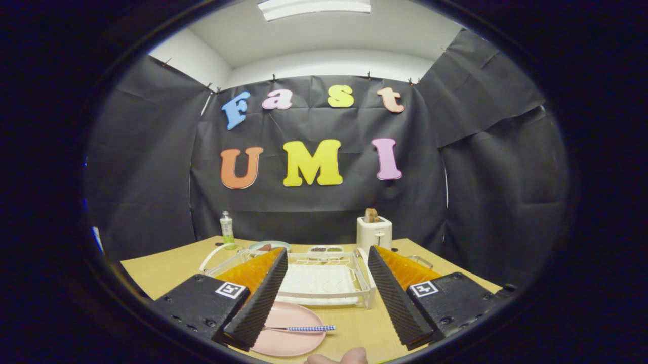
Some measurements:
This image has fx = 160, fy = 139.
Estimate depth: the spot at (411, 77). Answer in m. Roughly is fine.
1.08
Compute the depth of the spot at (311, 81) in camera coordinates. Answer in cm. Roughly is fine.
102
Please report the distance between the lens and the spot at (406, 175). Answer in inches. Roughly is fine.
38
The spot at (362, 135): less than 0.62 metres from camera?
no
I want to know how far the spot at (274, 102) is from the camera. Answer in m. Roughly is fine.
0.98
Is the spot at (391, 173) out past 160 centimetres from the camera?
no
